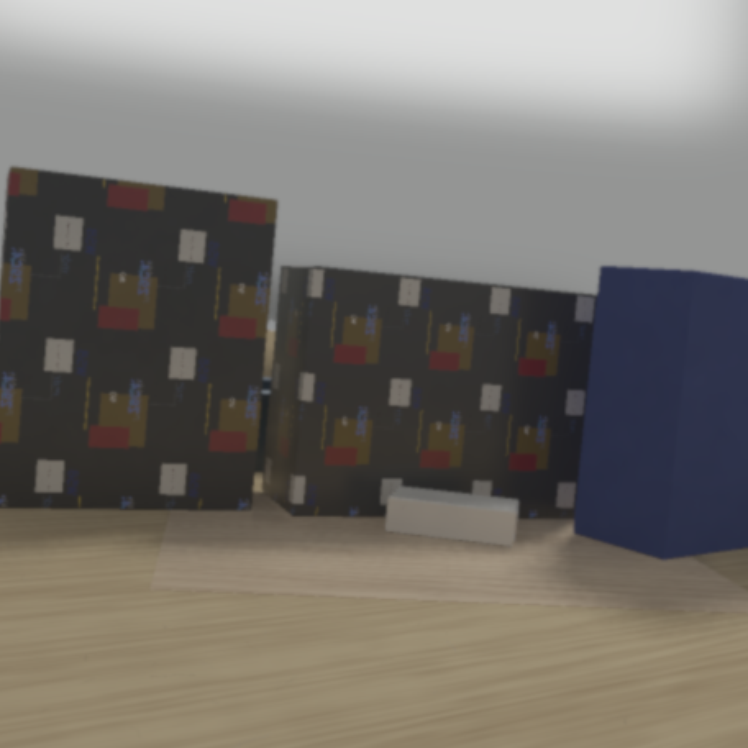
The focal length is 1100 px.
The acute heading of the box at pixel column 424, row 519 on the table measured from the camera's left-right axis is 10 degrees.
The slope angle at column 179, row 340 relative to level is 90 degrees.
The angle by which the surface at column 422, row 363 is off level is 90 degrees.
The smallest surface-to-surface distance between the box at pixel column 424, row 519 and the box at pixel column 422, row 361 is 0.4 cm.
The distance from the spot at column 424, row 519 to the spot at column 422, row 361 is 8.4 cm.
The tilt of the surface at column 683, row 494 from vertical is 0 degrees.
